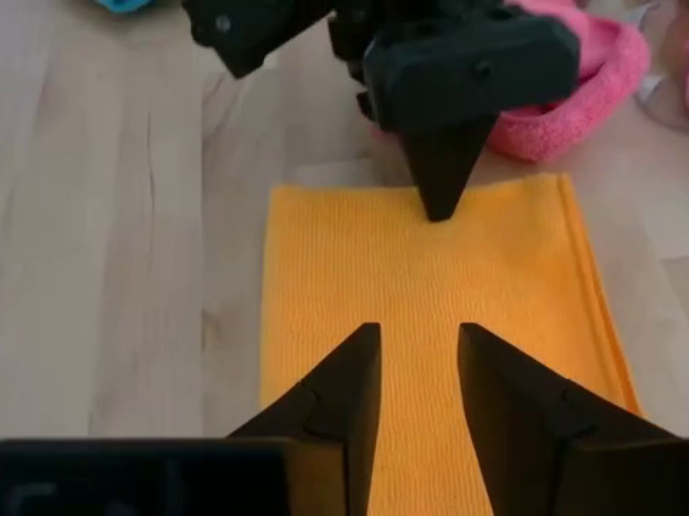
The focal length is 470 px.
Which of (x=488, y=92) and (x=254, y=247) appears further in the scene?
(x=254, y=247)

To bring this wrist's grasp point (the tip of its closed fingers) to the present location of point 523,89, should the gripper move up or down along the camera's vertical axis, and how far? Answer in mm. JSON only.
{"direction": "up", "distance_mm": 71}

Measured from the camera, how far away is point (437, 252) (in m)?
0.233

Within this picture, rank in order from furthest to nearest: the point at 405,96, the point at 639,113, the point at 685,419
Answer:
the point at 639,113
the point at 685,419
the point at 405,96

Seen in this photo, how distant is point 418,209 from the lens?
0.245 meters

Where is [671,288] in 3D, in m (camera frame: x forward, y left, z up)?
(0.223, -0.167, -0.016)

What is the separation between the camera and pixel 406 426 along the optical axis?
0.195 metres

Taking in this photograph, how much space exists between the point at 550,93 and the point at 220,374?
17.0 centimetres

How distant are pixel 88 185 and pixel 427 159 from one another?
0.178 meters

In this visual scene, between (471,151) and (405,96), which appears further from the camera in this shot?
(471,151)

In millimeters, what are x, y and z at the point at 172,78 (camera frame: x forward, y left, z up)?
(291, 103, 109)

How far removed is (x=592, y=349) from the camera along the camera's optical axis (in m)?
0.209

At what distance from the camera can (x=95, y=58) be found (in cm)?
29.9

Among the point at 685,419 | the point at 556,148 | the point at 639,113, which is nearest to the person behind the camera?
the point at 685,419

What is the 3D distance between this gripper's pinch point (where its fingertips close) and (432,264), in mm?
126

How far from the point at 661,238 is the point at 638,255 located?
0.75 inches

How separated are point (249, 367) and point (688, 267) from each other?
0.227m

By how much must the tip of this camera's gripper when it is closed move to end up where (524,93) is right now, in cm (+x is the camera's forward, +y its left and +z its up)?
(3.2, -3.6, 7.0)

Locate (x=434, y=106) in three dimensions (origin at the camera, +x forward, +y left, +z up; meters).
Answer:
(0.138, -0.027, 0.046)

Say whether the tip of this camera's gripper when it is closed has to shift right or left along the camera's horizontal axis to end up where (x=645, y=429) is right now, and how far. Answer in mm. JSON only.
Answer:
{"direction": "right", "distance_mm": 20}

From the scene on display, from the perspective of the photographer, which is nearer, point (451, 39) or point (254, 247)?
point (451, 39)

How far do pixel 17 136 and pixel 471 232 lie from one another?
25.4cm

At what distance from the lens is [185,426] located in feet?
0.649

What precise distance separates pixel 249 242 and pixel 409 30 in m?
0.125

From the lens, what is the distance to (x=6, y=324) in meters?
0.220

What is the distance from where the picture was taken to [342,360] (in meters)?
0.083

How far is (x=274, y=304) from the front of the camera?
22.2 centimetres
